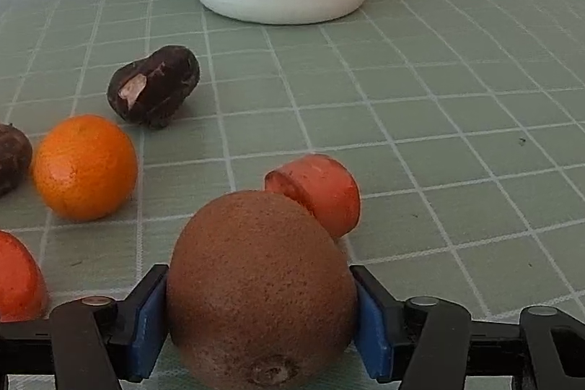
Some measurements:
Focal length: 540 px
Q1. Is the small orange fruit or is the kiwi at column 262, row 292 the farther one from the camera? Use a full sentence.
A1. Of the small orange fruit and the kiwi at column 262, row 292, the more remote from the camera is the small orange fruit.

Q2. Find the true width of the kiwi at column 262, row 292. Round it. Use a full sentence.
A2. The kiwi at column 262, row 292 has a width of 4 cm.

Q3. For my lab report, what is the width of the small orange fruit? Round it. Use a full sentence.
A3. The physical width of the small orange fruit comes out to 4 cm.

